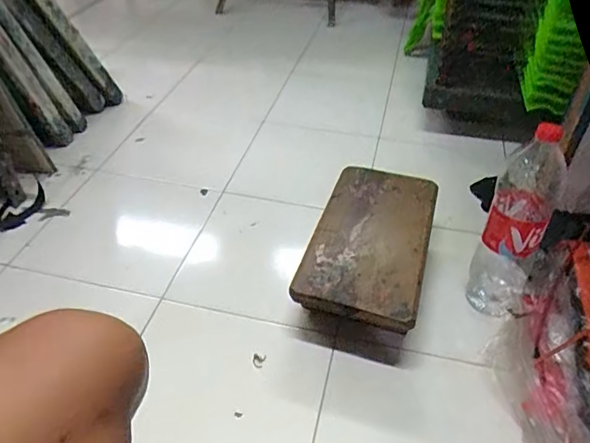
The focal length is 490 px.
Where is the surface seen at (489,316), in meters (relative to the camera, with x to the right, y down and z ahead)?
(0.321, 0.157, 0.802)

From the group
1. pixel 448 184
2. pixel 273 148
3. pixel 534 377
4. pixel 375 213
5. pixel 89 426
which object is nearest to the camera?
pixel 89 426

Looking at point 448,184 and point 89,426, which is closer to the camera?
point 89,426

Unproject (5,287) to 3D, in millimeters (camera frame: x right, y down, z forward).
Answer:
(-515, 118, 866)

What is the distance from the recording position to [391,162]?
1.154 m

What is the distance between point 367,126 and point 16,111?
40.07 inches

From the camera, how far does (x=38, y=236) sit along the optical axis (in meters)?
0.961

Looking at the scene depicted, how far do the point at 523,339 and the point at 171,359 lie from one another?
0.515 metres

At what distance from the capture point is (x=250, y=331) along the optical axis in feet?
2.504

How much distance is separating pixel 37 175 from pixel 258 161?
59.2 cm

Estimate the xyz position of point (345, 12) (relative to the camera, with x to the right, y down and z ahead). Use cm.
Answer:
(17.0, -70.2, 163.3)

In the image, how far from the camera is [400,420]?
66.4 centimetres

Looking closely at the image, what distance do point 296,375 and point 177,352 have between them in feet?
0.598

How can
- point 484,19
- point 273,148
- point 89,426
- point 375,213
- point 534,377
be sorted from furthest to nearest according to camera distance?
1. point 273,148
2. point 484,19
3. point 375,213
4. point 534,377
5. point 89,426

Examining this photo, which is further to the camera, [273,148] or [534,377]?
[273,148]

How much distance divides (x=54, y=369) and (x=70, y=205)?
2.456ft

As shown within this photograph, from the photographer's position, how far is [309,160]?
5.064 feet

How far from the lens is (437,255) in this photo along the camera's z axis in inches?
35.24

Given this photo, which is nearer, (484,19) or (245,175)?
(484,19)

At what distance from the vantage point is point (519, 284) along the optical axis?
0.776 m

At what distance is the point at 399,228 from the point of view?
2.605 ft

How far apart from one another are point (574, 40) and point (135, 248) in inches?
37.31

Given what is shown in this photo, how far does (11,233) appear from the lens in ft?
3.093
